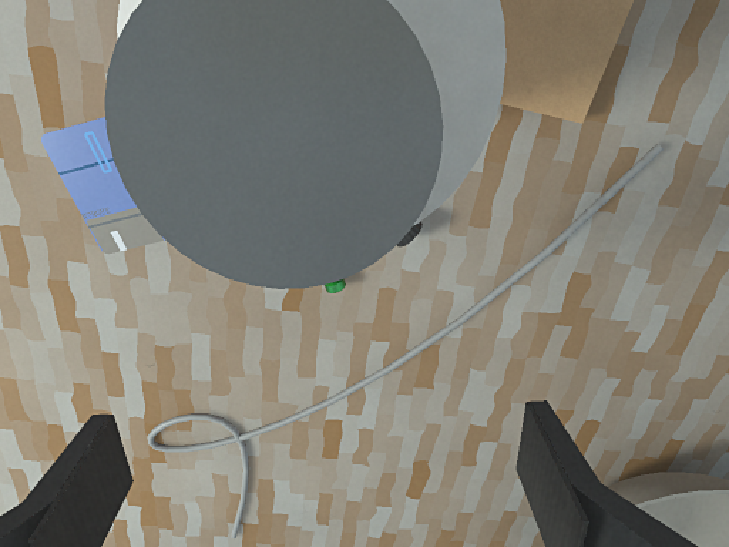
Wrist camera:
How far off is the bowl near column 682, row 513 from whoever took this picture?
approx. 30.6 cm
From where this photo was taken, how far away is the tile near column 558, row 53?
approx. 17.9 cm
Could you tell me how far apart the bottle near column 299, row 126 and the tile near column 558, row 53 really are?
approx. 16.8 cm
